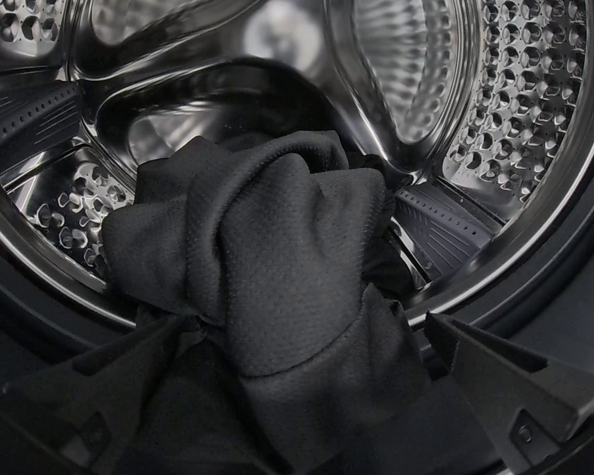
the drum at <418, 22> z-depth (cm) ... 20.4
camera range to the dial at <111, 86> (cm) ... Not found.
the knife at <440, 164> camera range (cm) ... Not in the image.
